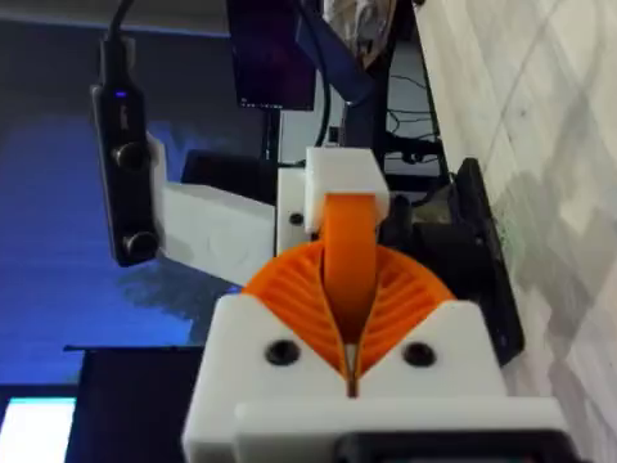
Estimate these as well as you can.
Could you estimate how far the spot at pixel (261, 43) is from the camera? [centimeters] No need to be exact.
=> 191cm
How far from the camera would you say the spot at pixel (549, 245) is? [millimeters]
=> 330mm
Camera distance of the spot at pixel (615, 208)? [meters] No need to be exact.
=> 0.26m
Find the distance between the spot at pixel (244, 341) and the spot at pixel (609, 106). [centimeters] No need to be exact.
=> 27cm
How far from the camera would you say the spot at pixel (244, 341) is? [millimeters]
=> 115mm
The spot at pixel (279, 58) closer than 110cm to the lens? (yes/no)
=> no
